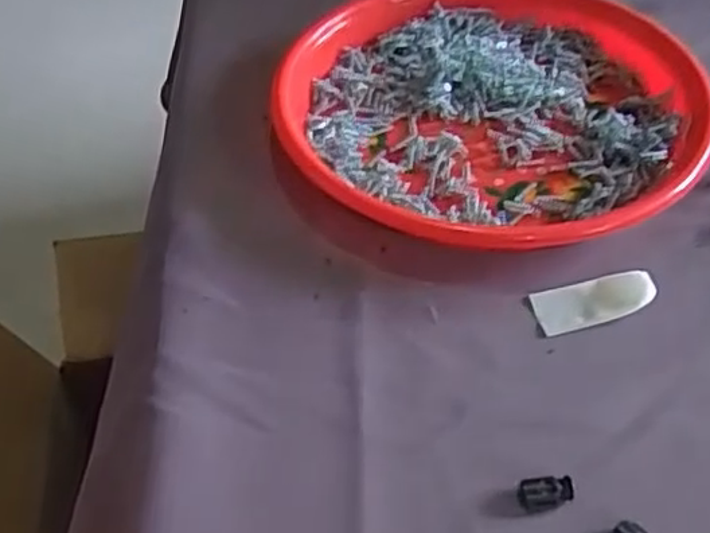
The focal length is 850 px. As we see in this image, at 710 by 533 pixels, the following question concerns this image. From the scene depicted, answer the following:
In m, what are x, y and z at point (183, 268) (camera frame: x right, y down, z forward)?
(-0.085, 0.001, 0.421)

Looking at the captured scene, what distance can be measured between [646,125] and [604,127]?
0.02 m

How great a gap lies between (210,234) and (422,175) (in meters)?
0.12

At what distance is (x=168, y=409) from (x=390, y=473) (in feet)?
0.33

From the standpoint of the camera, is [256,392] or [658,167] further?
[658,167]

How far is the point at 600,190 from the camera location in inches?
17.31

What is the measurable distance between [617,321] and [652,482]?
83 mm

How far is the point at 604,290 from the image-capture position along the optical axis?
0.40 meters

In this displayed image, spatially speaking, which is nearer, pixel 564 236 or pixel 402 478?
pixel 402 478

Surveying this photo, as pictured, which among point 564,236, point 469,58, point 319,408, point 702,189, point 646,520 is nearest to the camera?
point 646,520

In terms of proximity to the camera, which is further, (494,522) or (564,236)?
(564,236)

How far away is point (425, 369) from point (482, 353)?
0.03m

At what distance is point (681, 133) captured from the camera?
0.46 meters

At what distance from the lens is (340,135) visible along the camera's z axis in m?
0.48

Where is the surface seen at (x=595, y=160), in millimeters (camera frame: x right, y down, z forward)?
(129, -56, 457)

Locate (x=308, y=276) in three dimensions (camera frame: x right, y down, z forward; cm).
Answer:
(-2.3, 0.5, 41.8)

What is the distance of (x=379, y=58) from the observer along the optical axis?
20.91 inches

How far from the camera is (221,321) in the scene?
1.323 feet

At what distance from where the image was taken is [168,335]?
1.301 ft

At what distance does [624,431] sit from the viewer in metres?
0.35

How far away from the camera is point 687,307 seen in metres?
0.40

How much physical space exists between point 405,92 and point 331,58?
0.186ft

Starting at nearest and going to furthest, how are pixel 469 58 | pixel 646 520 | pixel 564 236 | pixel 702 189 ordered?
pixel 646 520
pixel 564 236
pixel 702 189
pixel 469 58
